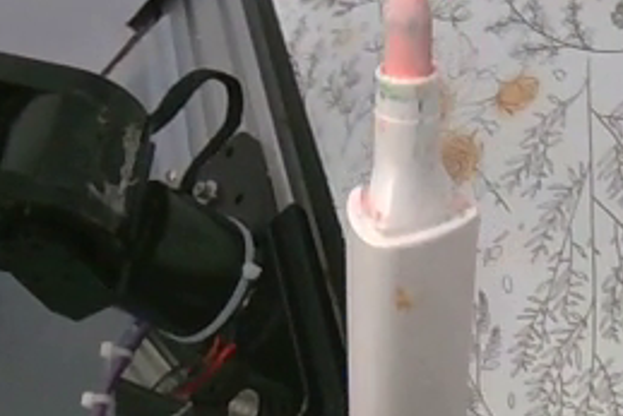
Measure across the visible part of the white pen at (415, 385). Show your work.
True span ≈ 1.2 cm
Edge pixels: (349, 385), (467, 385)
Apparent span = 467 - 349 = 118 px
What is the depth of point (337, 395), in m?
0.392
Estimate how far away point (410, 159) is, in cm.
7.9
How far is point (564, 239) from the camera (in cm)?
34.3
